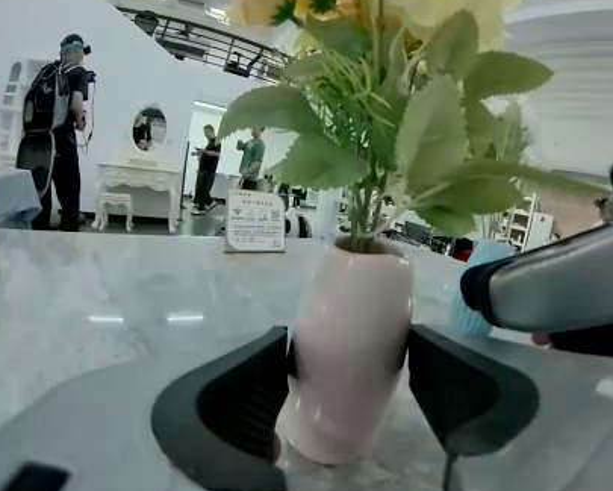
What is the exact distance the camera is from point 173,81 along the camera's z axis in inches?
97.91

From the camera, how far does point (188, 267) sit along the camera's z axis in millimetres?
335

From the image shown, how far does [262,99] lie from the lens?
0.07 metres

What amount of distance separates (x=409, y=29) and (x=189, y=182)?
202.19 inches

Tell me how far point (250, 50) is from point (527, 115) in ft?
17.83

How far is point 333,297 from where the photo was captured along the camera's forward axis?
81 mm

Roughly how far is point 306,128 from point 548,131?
4889mm

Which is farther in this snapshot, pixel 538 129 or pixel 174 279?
pixel 538 129

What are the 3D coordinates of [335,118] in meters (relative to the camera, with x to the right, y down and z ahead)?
(0.010, -0.047, 0.077)

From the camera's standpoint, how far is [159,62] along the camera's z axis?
2301 millimetres

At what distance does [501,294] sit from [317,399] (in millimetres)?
83

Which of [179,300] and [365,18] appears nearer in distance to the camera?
[365,18]

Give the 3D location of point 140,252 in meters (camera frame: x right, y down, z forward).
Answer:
(-0.274, 0.017, 0.349)

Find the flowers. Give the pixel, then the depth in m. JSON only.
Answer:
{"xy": [380, 59], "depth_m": 0.066}

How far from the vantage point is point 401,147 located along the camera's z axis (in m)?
0.07

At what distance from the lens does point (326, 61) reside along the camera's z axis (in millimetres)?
73

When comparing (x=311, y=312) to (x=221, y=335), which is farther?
(x=221, y=335)

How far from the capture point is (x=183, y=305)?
246 mm
